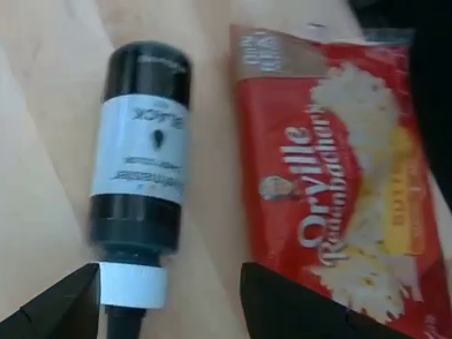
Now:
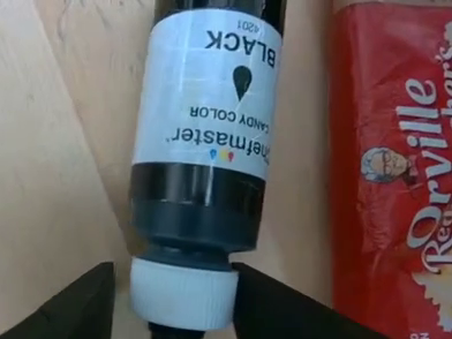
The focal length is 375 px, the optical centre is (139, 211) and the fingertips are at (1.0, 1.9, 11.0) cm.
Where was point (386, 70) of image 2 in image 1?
[273, 122]
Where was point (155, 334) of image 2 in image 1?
[110, 316]
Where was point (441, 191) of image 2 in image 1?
[320, 205]
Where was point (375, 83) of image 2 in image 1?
[265, 132]
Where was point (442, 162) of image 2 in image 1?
[317, 183]
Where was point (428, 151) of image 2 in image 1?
[306, 176]
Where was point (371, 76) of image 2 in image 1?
[262, 127]
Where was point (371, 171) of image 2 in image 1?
[267, 193]
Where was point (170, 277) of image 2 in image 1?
[117, 271]
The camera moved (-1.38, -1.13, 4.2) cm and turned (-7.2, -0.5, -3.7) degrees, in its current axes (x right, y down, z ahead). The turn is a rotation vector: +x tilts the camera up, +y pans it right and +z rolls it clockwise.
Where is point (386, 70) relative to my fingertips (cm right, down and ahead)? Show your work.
In image 1: (273, 122)
Lens distortion: small
With the camera's turn undone = (273, 122) rotated by (7.2, 0.5, 3.7) degrees = (289, 80)
Disparity in x = 289 - 386 = -97 px
Pixels from centre = 289 - 139 = 150 px
Depth = (focal length × move right - pixels from centre × move ahead) / disparity = (375 × (-1.38) - 150 × 4.2) / (-97) = (-517.5 - 630) / (-97) = -1147.5 / (-97) = 11.8 cm
Right of the camera ≈ 7.9 cm
Down from the camera ≈ -4.5 cm
Offset = (right, down, depth) - fingertips = (7.9, -4.5, 11.8) - (1.0, 1.9, 11.0) = (6.9, -6.4, 0.8) cm
Between the fingers? no
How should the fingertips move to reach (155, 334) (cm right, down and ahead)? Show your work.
In image 1: (110, 316)
Lens distortion: small
With the camera's turn undone = (110, 316) rotated by (7.2, 0.5, 3.7) degrees = (109, 265)
Disparity in y = 265 - 334 = -69 px
Pixels from centre = 265 - 211 = 54 px
Depth = (focal length × move down - pixels from centre × move ahead) / disparity = (375 × (-1.13) - 54 × 4.2) / (-69) = (-423.75 - 226.8) / (-69) = -650.55 / (-69) = 9.4 cm
Right of the camera = (x - centre x) × depth / focal length = (155 - 139) × 9.4 / 375 = 0.4 cm
Down from the camera = (y - centre y) × depth / focal length = (334 - 211) × 9.4 / 375 = 3.1 cm
Offset = (right, down, depth) - fingertips = (0.4, 3.1, 9.4) - (1.0, 1.9, 11.0) = (-0.6, 1.2, -1.6) cm
Between the fingers? yes
